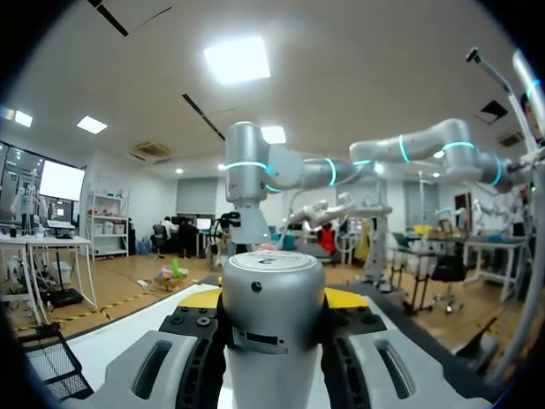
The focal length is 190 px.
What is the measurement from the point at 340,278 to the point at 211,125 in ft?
11.631

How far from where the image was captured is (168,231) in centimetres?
460.6

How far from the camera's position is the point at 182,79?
1694 millimetres

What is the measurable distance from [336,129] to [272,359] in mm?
3362

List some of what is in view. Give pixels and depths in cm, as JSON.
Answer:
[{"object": "probe", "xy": [272, 337], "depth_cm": 6.5}]

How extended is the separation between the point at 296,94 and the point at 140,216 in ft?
15.870

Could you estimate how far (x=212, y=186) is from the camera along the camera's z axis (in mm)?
5156

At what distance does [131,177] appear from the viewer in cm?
400.0

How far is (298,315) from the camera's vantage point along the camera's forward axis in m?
0.068

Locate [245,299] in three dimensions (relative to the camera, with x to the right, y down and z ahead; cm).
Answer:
(-1.1, 3.9, 7.0)

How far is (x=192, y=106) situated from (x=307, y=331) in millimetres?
2869

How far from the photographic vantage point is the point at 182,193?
5.159m

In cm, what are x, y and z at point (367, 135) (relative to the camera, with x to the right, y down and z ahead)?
(171.9, -127.5, 295.3)

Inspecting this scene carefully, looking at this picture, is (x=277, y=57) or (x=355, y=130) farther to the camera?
(x=355, y=130)

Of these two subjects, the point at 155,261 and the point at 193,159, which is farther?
the point at 193,159

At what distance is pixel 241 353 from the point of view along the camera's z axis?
68 mm

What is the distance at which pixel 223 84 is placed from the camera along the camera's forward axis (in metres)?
1.909

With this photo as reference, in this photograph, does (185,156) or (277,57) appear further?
(185,156)
